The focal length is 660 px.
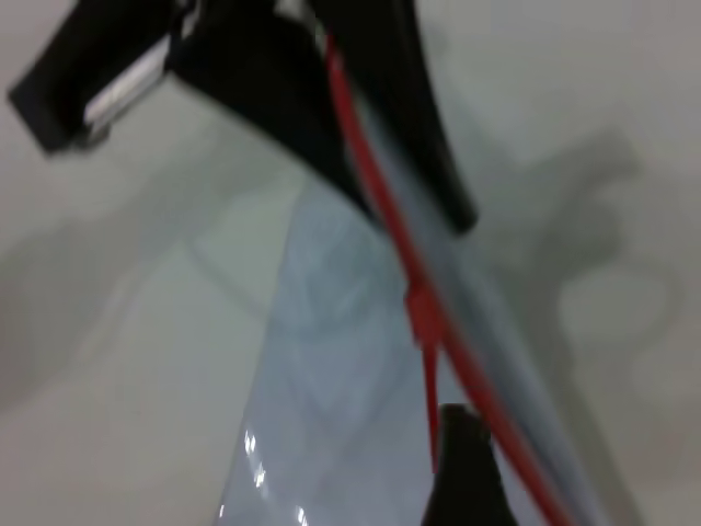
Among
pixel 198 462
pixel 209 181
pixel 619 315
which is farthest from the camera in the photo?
pixel 209 181

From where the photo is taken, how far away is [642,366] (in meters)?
0.252

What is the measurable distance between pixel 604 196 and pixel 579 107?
0.159 feet

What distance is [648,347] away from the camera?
25.4cm

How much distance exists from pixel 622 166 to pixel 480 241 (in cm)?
6.7

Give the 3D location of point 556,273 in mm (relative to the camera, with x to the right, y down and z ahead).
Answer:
(89, 2, 280)

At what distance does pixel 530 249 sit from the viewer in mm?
289

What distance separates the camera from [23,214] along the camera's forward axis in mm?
423

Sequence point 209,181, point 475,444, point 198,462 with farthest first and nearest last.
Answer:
point 209,181 → point 198,462 → point 475,444

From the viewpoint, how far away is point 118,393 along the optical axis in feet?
1.161

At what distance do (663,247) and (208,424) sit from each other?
0.709 ft

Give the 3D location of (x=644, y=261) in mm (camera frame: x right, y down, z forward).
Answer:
(120, -3, 268)

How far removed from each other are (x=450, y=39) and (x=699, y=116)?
13.3 centimetres

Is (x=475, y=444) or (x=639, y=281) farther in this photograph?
(x=639, y=281)

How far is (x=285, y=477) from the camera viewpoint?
291 millimetres

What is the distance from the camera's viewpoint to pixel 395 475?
272 millimetres

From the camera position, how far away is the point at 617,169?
28.8cm

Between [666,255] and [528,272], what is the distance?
0.053 m

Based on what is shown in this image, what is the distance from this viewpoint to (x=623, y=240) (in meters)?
0.274

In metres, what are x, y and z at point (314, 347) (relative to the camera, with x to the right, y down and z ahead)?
(-0.014, 0.037, 0.308)

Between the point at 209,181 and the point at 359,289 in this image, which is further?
the point at 209,181

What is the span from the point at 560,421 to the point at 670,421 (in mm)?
38

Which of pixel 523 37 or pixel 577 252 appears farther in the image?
pixel 523 37
